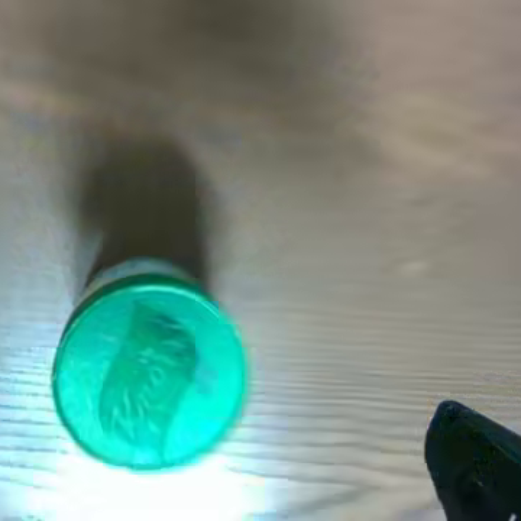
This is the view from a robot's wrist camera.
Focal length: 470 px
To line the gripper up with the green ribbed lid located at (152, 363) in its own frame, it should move 0.6 inches to the left and 1.0 inches down.
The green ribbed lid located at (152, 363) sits 2.4 inches from the gripper's fingertips.
